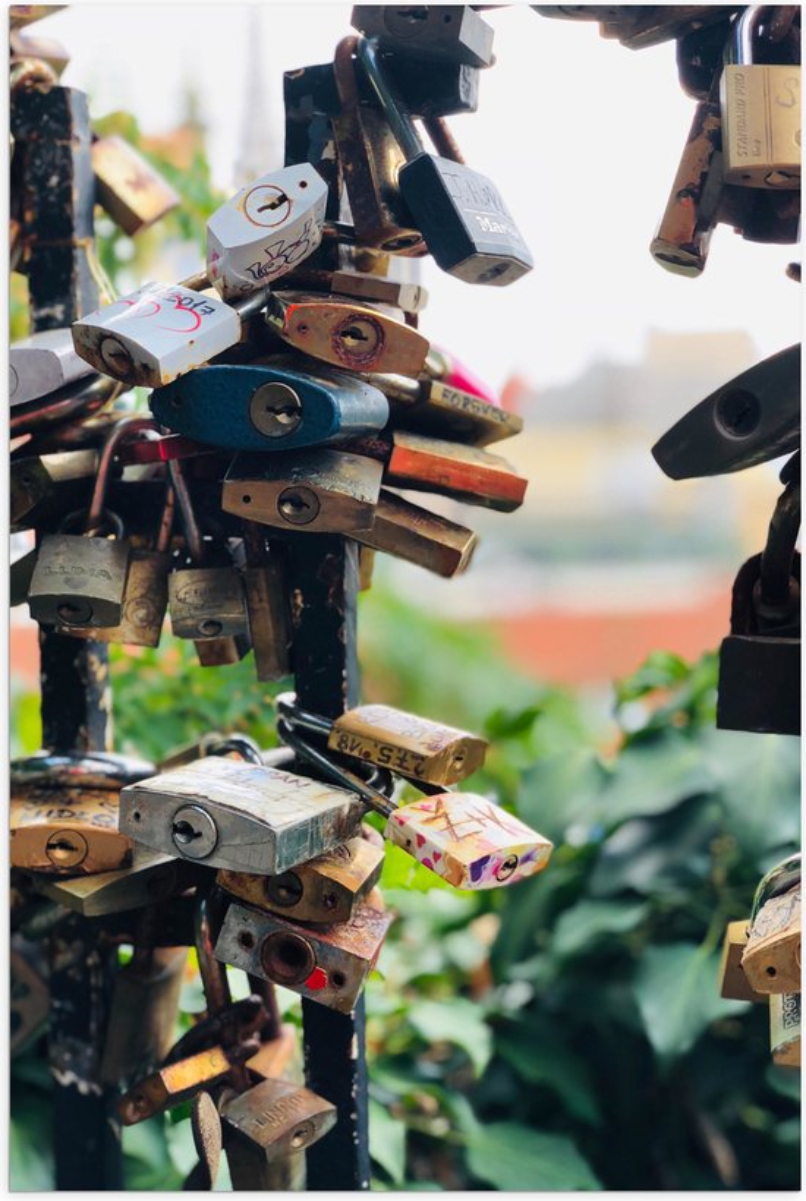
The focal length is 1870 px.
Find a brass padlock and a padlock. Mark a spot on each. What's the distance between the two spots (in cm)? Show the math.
Brass padlock: at (238, 815), depth ≈ 43.7 cm
Padlock: at (444, 826), depth ≈ 44.7 cm
Offset in the image plane ≈ 4.9 cm
Depth offset = 44.7 - 43.7 = 1.0 cm
Distance = √(offset in the image plane² + depth offset²) = √(4.9² + 1.0²) = 5.0 cm
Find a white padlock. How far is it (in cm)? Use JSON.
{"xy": [160, 333], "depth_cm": 43.7}
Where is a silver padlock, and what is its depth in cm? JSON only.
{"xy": [265, 230], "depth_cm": 45.0}
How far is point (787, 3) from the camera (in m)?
0.46
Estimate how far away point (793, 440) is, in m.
0.43
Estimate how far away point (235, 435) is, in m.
0.45
